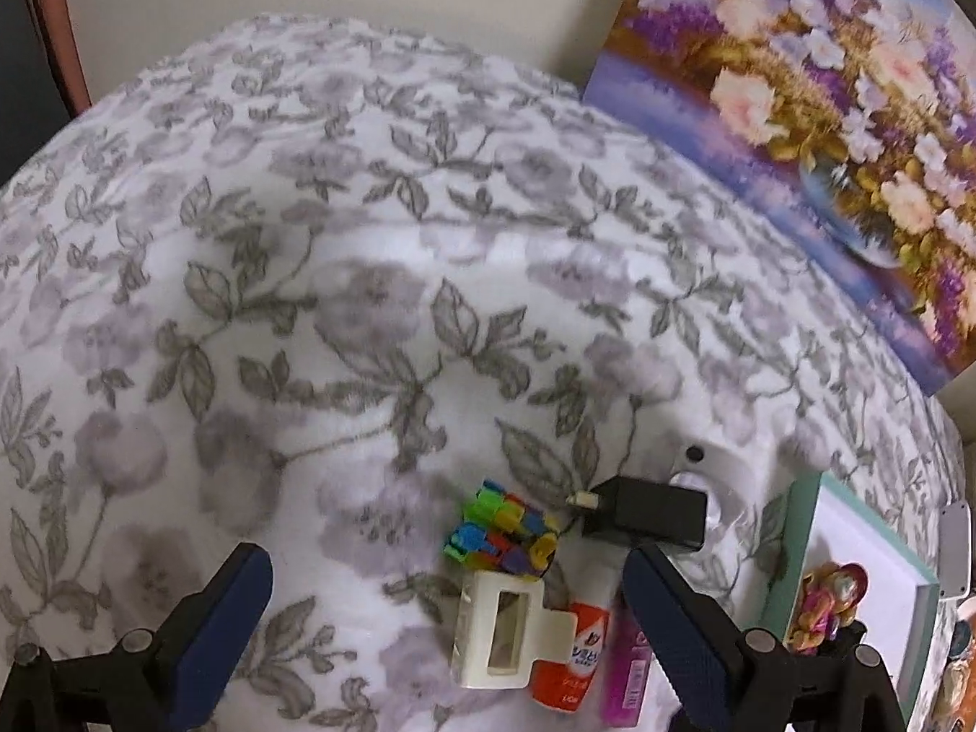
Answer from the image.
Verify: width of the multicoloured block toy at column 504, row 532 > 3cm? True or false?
true
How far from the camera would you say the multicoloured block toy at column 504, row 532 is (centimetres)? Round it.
18cm
